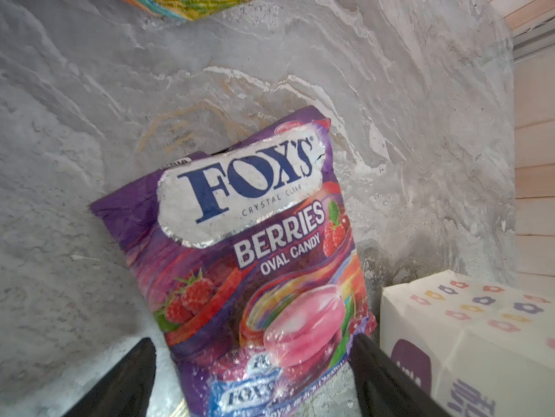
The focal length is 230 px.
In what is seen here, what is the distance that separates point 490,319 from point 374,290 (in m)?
0.069

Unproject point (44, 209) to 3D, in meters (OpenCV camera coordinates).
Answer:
(-0.088, 0.000, 0.079)

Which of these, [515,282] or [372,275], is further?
[515,282]

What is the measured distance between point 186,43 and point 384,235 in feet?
0.641

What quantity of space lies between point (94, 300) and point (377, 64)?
0.249m

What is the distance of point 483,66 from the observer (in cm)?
35.8

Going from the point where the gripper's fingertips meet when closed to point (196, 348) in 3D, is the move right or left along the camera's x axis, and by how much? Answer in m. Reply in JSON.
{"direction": "left", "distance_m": 0.021}

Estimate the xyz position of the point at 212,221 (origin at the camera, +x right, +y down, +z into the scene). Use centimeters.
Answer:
(-2.6, 0.5, 8.8)

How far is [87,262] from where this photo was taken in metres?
0.087

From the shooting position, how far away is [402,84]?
0.232m

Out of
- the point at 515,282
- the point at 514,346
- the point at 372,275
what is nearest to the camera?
the point at 514,346

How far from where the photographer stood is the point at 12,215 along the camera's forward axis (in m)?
0.074

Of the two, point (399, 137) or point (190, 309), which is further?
point (399, 137)

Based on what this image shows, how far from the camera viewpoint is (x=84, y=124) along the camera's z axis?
0.087 metres

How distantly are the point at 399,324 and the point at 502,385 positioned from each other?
0.056 metres

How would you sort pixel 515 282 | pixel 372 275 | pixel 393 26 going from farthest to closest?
pixel 515 282
pixel 393 26
pixel 372 275

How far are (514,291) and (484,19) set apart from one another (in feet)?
1.159

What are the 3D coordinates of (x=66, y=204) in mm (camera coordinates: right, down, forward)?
(-83, -1, 83)

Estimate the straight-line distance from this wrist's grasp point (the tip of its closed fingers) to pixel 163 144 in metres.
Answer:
0.093

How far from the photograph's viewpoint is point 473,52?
336mm

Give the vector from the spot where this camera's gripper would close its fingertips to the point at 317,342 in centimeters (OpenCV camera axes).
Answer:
(2.9, 0.8, 2.0)

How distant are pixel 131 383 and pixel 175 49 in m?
0.131

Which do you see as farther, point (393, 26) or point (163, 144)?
point (393, 26)

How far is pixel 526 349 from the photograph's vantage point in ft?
0.454

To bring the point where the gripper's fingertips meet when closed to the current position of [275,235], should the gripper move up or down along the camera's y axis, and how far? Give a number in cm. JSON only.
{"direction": "up", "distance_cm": 4.1}

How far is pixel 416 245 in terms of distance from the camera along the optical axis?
0.805 ft

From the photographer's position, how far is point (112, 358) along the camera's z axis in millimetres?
91
